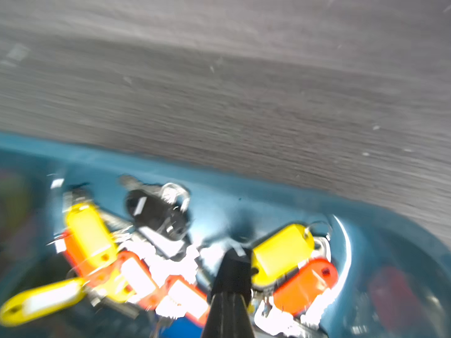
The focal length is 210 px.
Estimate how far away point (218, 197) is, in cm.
14.0
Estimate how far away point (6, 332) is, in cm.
13.4
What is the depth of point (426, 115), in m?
0.112
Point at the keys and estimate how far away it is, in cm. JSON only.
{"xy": [152, 278], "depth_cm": 15.7}
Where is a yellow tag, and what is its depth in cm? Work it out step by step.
Position in the image: (282, 253)
Opposite edges: (257, 269), (311, 233)
Apparent span = √((311 − 257)² + (269 − 233)²) = 65 px
Real span ≈ 4.1 cm
Depth = focal length × real span / apparent span = 210 × 4.1 / 65 = 13.2 cm
